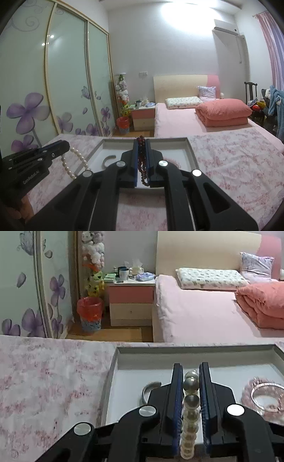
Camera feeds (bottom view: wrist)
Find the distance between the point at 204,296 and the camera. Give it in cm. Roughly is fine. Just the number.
161
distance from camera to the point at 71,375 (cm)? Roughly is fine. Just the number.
37
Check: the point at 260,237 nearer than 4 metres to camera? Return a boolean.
true
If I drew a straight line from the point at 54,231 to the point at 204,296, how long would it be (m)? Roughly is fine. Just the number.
1.38
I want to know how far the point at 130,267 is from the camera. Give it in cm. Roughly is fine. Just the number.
213
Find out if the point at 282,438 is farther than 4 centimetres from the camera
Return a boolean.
true
